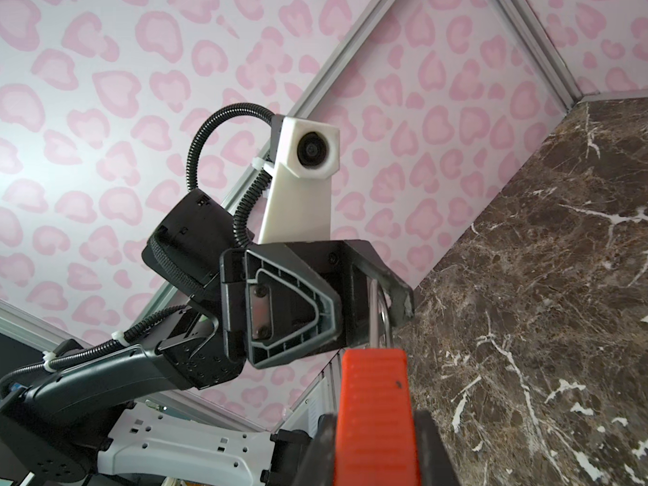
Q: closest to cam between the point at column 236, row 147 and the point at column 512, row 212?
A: point at column 512, row 212
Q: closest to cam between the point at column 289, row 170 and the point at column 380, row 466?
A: point at column 380, row 466
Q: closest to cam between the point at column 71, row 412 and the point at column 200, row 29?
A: point at column 71, row 412
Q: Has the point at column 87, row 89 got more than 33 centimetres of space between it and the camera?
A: Yes
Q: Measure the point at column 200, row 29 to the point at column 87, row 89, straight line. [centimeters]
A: 21.0
